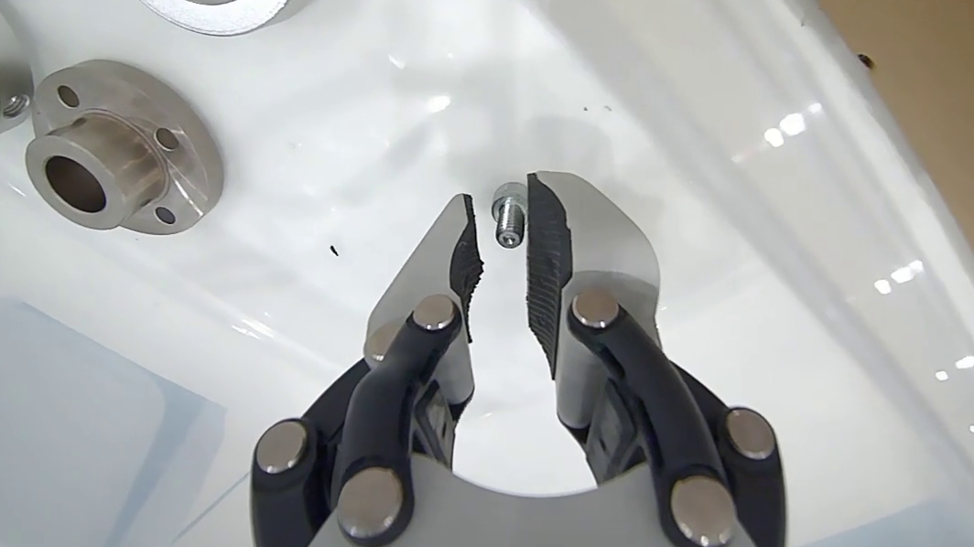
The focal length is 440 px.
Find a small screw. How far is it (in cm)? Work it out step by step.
Pixel: (507, 225)
Endpoints: (508, 182), (508, 248)
Span in pixels = 248 − 182 = 66 px
Real span ≈ 2.1 cm
Depth = focal length × real span / span in pixels = 440 × 2.1 / 66 = 14.0 cm
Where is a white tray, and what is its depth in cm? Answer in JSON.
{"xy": [803, 213], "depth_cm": 13.6}
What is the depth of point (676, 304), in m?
0.16
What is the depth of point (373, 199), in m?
0.14
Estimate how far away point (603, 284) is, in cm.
9.5
